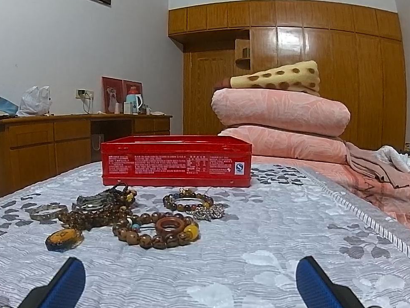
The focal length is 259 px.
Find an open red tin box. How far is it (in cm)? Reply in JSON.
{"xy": [176, 162], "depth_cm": 40.0}
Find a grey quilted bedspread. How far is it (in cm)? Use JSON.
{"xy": [274, 232], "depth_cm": 23.8}
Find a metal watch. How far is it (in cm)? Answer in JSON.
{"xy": [93, 200], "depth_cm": 29.7}
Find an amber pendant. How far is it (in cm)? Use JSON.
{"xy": [63, 239], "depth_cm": 19.7}
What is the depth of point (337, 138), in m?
1.056
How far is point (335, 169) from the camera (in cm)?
92.4
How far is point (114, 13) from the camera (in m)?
2.511
